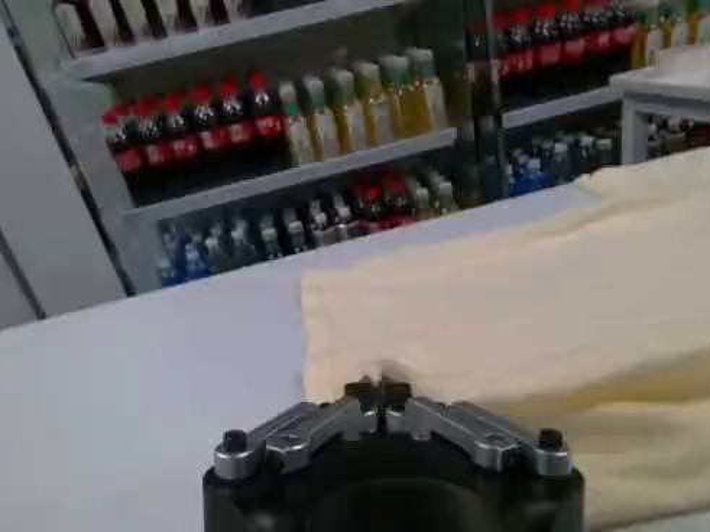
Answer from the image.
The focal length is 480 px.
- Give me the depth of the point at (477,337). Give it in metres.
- 0.33 m
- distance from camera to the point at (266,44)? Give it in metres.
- 1.40 m
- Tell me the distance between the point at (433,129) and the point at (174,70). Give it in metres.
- 0.77 m
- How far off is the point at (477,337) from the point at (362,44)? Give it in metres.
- 1.35 m
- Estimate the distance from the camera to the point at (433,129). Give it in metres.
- 1.28 m
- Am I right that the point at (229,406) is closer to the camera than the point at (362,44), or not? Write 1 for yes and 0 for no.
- 1
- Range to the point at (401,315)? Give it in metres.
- 0.38 m
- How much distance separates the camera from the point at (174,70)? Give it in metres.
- 1.39 m
